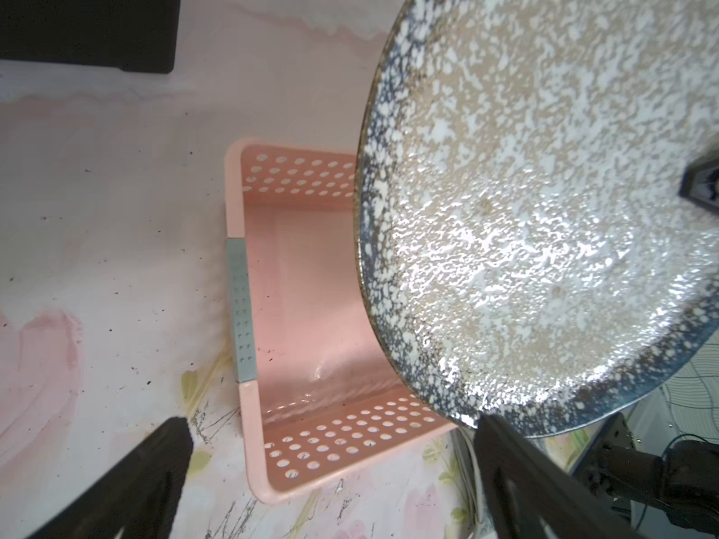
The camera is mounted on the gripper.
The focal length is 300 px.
> How far back from the lens is the surface at column 274, row 329, in centimeters? Leave out the unit.
26.3
> In this picture, how far from the camera is the surface at column 417, row 260, in centimeters? Leave out the unit.
16.0
> How far does the surface at column 133, row 35 lie from the point of view of this shot, in centimeters? Leave out the unit.
20.1
> Would you say the surface at column 291, row 467 is behind the surface at column 436, row 112, depth-wise, from the camera's view?
yep
> In this picture, how far from the camera is the surface at column 367, row 251, in centimeters? Leave out the unit.
14.2
> Determine the distance from the surface at column 133, row 35 to the surface at column 367, row 251. In centimeters, please. Leave out the unit.
23.1
> Can you tell how far the surface at column 290, row 245 is from the camera, in centimeters? Leave out the unit.
28.4
